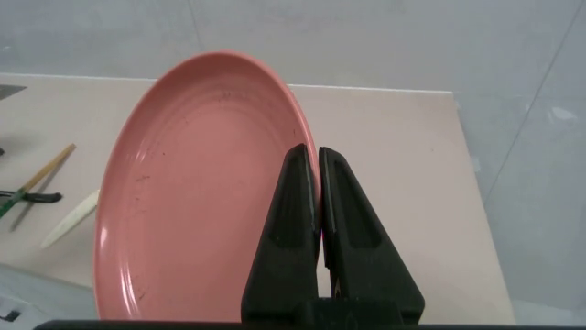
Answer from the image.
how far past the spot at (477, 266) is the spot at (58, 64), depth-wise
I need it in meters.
0.577m
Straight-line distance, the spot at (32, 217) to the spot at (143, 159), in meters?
0.442m
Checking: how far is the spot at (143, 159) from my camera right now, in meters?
0.196m
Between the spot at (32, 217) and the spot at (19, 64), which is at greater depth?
The spot at (19, 64)
